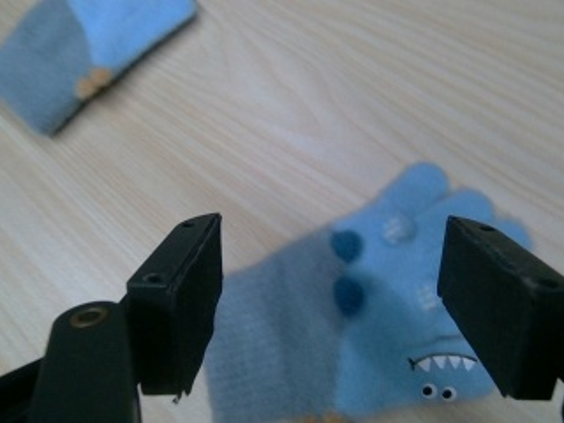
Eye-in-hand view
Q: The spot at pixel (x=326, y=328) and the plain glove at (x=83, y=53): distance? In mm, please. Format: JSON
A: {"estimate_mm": 178}
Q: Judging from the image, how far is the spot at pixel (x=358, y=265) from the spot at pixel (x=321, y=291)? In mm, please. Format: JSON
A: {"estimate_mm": 17}
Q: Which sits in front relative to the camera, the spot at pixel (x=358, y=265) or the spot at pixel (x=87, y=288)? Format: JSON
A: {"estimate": "spot at pixel (x=358, y=265)"}
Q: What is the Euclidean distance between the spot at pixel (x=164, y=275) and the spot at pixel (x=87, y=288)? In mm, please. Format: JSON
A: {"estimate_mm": 122}
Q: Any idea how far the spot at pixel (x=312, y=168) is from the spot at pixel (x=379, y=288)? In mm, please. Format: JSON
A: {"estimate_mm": 63}
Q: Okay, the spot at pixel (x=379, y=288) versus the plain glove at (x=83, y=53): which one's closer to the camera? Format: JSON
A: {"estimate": "spot at pixel (x=379, y=288)"}
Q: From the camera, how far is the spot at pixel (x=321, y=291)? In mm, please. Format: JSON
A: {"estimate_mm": 143}
